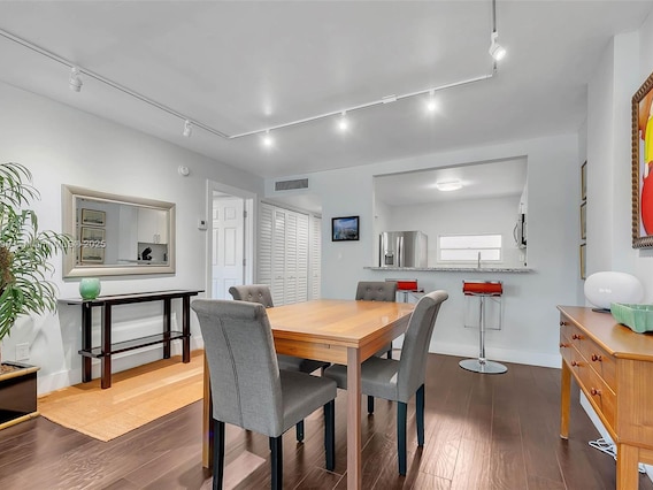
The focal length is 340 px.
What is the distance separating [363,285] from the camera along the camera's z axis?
10.7 ft

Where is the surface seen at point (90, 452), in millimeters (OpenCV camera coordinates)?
(-1381, 1213, 1962)

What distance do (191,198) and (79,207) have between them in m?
1.27

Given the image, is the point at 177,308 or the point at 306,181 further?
the point at 306,181

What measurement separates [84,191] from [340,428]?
299 centimetres

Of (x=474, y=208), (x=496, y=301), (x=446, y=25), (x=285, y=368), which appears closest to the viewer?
(x=446, y=25)

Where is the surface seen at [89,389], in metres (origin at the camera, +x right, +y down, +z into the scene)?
(-2.06, 1.25, 2.91)

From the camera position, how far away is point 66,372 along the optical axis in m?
2.95

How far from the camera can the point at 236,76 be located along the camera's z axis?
2.46m

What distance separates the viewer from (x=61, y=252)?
2.93 meters

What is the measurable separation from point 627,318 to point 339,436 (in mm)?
1703

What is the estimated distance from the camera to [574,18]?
6.11 ft

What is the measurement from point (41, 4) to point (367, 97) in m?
2.07

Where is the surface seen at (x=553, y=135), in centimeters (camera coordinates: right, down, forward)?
(243, -118, 359)

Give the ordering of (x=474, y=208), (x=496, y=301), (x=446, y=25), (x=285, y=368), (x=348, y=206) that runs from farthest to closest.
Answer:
(x=474, y=208) → (x=348, y=206) → (x=496, y=301) → (x=285, y=368) → (x=446, y=25)

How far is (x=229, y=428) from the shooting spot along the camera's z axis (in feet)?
7.56

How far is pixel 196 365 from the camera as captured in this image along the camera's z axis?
145 inches

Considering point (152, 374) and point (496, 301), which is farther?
point (496, 301)

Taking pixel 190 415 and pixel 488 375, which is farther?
pixel 488 375

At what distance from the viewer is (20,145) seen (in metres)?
2.67

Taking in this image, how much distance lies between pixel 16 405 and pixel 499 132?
4712 millimetres

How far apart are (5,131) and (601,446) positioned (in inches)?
184

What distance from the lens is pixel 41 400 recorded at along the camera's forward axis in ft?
8.75
